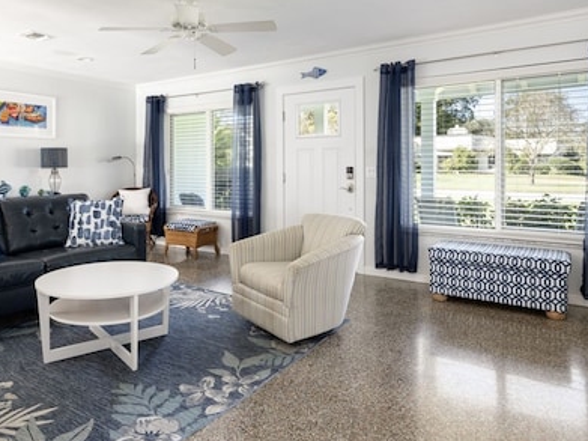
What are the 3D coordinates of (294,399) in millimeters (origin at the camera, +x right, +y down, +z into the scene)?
(-15, 929, 2504)

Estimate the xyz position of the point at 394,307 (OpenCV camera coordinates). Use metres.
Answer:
(0.84, 0.74, 4.22)

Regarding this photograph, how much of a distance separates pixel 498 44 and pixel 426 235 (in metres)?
1.96

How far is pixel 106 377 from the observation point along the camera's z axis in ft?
8.56

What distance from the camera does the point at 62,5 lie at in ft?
11.6

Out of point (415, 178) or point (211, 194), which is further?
point (211, 194)

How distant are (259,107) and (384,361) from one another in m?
3.91

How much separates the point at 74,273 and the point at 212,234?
10.9 ft

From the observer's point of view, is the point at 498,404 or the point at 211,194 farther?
the point at 211,194

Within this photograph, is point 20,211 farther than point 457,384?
Yes

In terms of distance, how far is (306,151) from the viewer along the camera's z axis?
5757 mm

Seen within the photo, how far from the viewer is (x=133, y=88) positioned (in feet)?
23.3

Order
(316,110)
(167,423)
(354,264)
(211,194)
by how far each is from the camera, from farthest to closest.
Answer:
(211,194) → (316,110) → (354,264) → (167,423)

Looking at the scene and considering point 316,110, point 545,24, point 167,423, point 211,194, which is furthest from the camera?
point 211,194

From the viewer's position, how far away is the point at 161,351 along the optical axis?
119 inches

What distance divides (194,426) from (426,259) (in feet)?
11.5

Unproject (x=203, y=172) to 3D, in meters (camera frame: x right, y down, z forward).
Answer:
(-1.35, -0.72, 6.77)

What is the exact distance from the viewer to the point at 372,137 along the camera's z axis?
209 inches

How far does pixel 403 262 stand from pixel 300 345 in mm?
2217

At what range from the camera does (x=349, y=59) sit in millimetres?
5353

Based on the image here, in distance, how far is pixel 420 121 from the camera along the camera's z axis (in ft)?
16.7

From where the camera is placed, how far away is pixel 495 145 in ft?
15.8

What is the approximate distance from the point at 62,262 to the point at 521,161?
4236 mm
